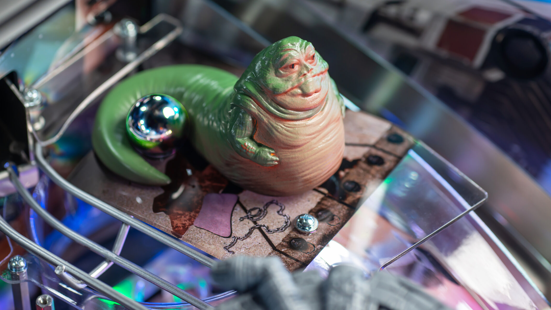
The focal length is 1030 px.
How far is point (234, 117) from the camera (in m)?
0.395
